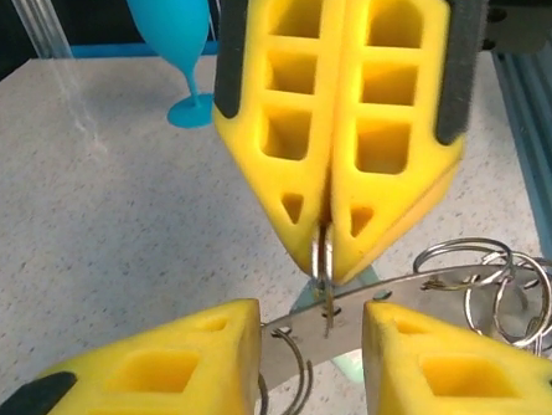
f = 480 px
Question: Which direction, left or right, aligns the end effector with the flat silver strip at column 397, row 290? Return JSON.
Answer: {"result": "right"}

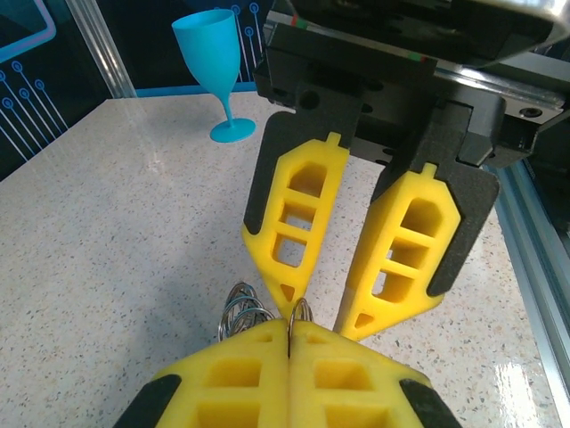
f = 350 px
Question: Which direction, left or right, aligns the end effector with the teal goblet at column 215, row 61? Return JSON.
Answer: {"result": "left"}

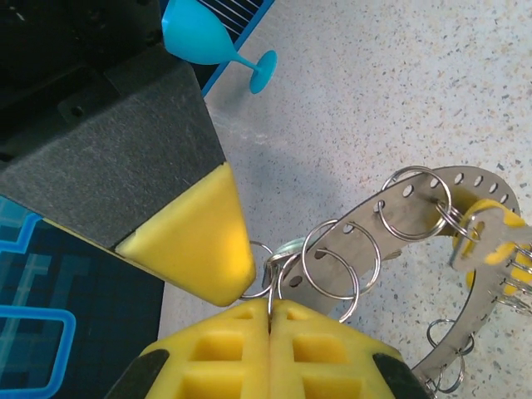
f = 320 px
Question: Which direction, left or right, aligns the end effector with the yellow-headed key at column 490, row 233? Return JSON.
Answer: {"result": "right"}

